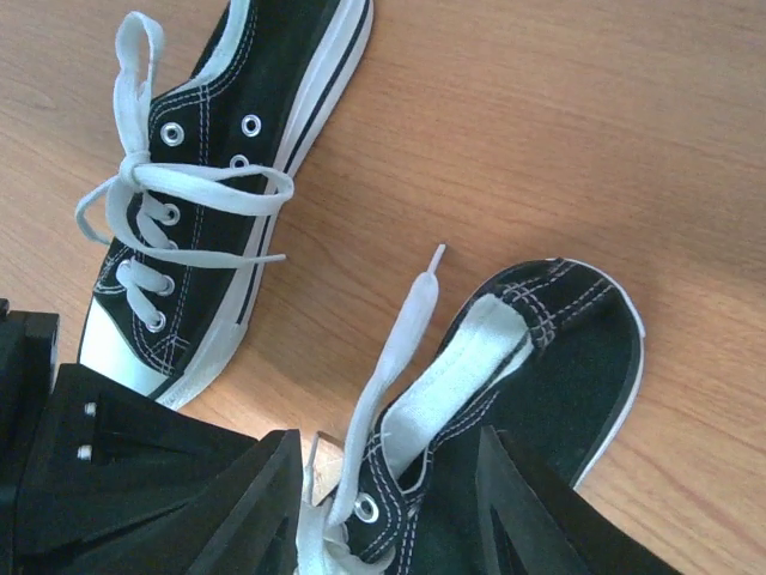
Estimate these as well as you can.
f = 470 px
Input: If the gripper moves right in the camera's view, relative to the white sole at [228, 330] is it heading toward it or away from it?
[A] away from it
[B] toward it
Output: A
Input: Suppose the shoe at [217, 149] gets flicked horizontally so it crosses the whole picture before leaving. Does it go right or left?
[A] right
[B] left
Output: A
